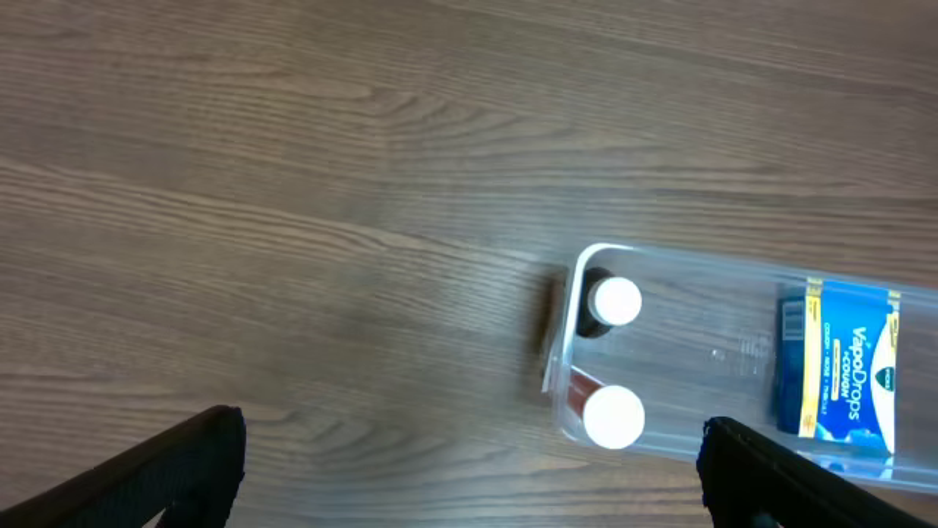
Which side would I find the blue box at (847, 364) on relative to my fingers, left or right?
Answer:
right
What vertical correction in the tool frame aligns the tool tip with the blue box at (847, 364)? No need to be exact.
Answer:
down: 16 cm
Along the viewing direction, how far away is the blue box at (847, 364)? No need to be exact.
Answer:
about 37 cm
